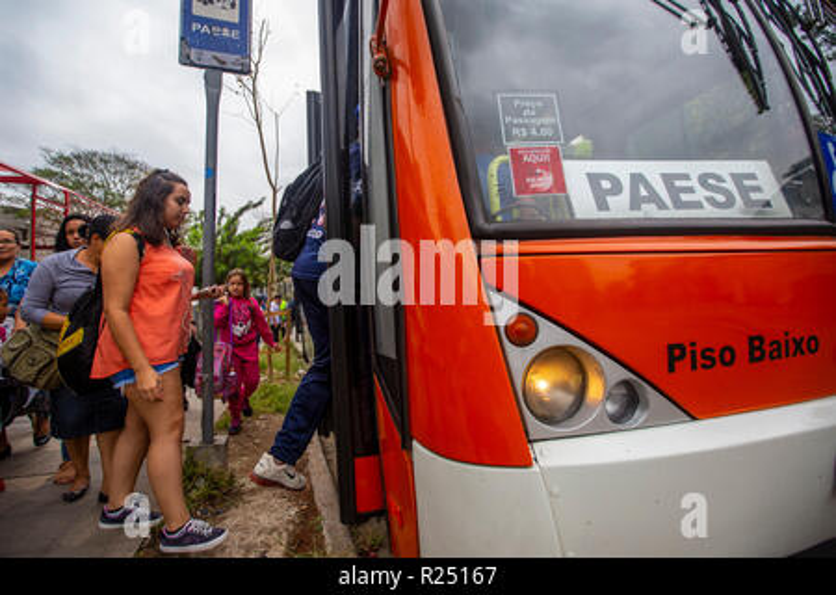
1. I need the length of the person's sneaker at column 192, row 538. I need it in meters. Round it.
I make the person's sneaker at column 192, row 538 about 0.3 metres.
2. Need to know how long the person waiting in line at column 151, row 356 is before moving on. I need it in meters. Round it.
About 1.5 metres.
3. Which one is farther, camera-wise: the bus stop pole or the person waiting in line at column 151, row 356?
The bus stop pole is the farther one.
